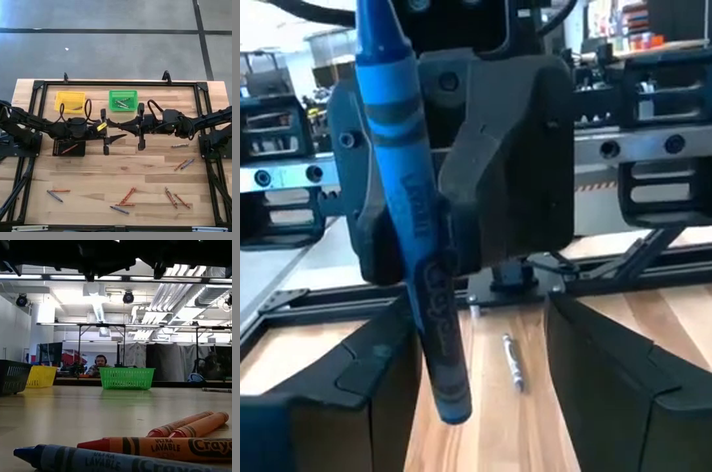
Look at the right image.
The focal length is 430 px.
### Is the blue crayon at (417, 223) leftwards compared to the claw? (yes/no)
Yes

